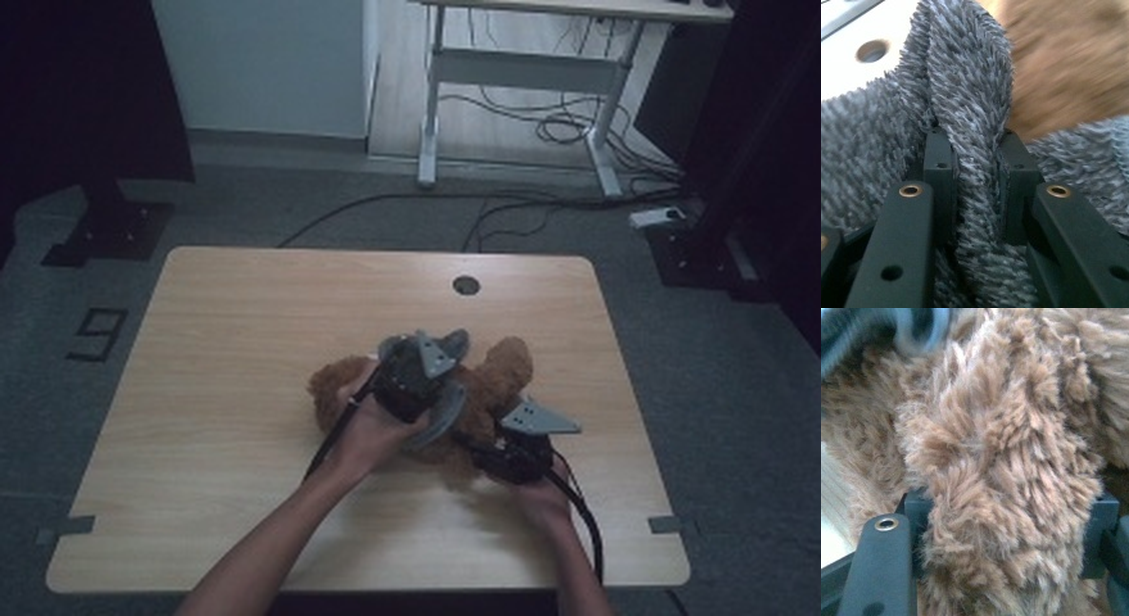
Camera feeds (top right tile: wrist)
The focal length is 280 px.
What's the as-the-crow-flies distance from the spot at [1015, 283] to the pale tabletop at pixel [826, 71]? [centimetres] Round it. 36 cm.
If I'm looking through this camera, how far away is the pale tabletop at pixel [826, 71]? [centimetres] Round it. 35 cm.
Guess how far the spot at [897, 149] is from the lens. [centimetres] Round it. 11 cm.
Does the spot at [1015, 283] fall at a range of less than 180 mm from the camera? Yep.
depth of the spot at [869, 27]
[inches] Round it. 15 in.
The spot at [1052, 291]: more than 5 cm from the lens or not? Yep.
